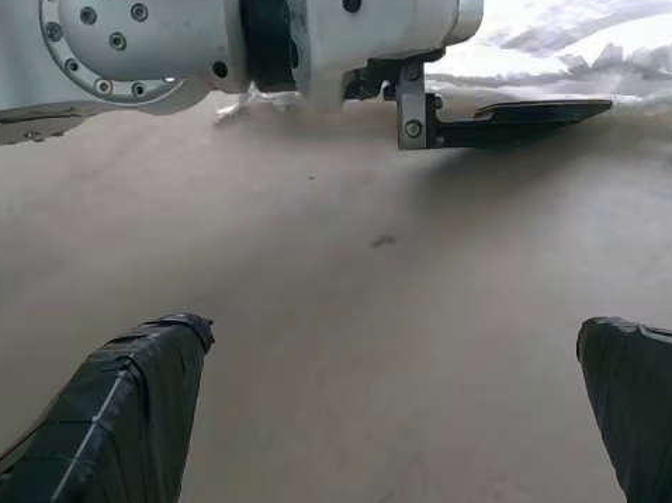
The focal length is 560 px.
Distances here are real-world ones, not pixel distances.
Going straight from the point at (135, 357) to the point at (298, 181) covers 0.165 m.
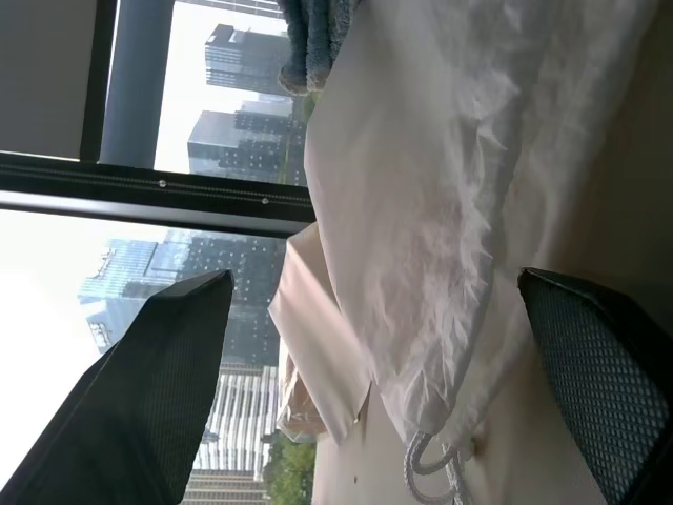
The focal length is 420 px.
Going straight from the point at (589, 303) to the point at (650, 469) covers 0.026 m.
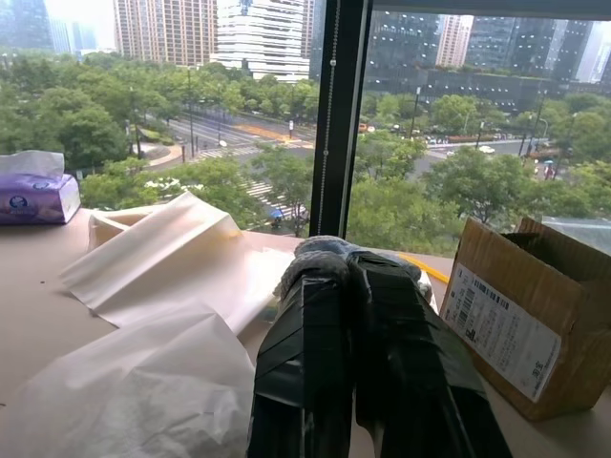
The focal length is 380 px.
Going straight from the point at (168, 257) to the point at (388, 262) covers 0.361 m.
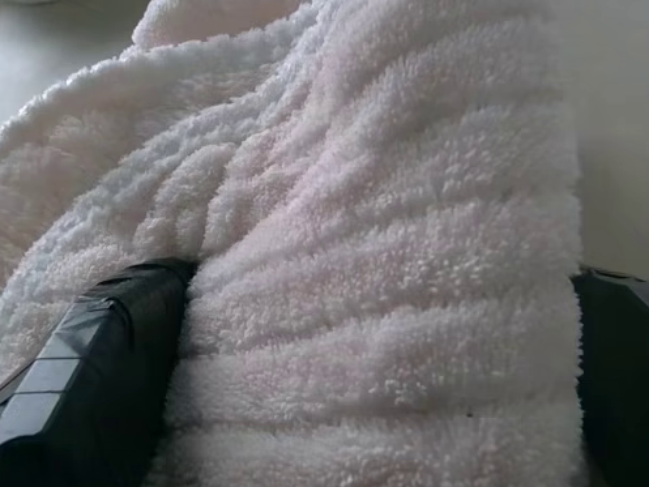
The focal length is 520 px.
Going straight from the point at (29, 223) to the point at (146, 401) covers 0.058 m.
